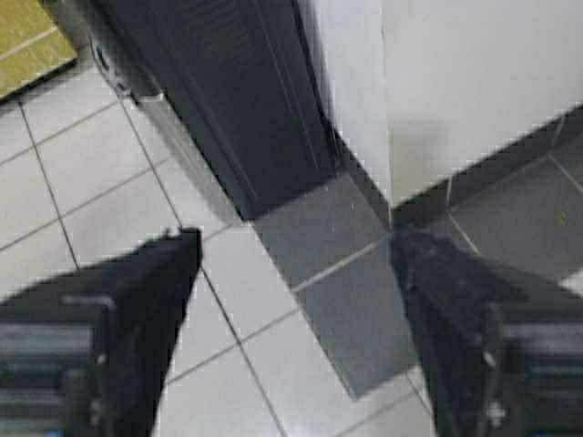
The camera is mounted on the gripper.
If I'm looking through this camera, how far away is the point at (221, 293)? Give it in m.
Answer: 1.33 metres
Tell me the distance from the viewpoint to the point at (555, 175). Give it in m.
Answer: 1.31 metres
What's the z-distance of the point at (224, 213) from the camera? Give it in m.
Answer: 1.33 metres
the point at (433, 220) vs the point at (482, 141), which is further away
Answer: the point at (433, 220)
Distance between the point at (482, 141) and the point at (341, 311) please
Give it in m.
Answer: 0.46 metres
what is distance of the point at (341, 311) to the camera
Give it in m.
Answer: 1.26 metres
Is the point at (500, 147) less than 0.5 metres away from where the picture was taken? Answer yes or no.
Answer: no
